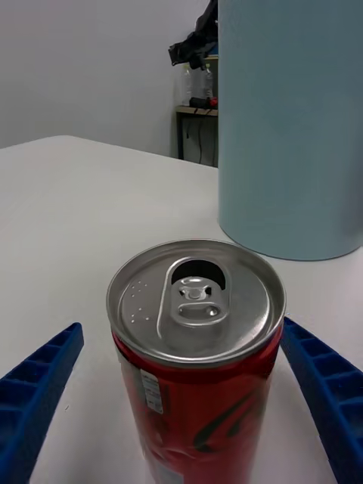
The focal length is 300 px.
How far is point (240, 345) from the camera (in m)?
0.075
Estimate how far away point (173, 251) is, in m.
0.110
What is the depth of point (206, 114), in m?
1.698
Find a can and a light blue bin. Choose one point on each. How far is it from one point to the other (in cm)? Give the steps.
Can: pixel (197, 346), depth: about 7.5 cm
Light blue bin: pixel (291, 94), depth: about 19.4 cm
Offset across the image: about 14.3 cm
Depth offset = 19.4 - 7.5 = 11.9 cm
Distance = sqrt(offset across the image^2 + depth offset^2) = sqrt(14.3^2 + 11.9^2) = 18.6 cm
